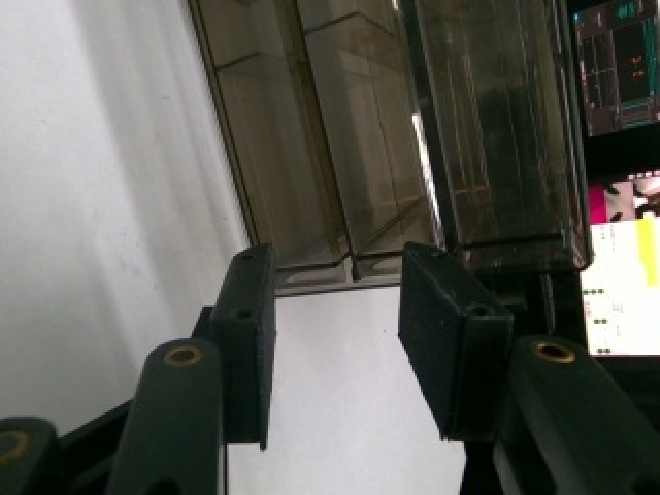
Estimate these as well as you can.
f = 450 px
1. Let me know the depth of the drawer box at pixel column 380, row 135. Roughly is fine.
approximately 5 inches
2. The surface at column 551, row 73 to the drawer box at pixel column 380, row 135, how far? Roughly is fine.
approximately 2 inches
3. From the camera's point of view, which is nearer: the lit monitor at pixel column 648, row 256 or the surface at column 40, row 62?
the surface at column 40, row 62
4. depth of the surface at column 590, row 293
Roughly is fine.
approximately 48 inches
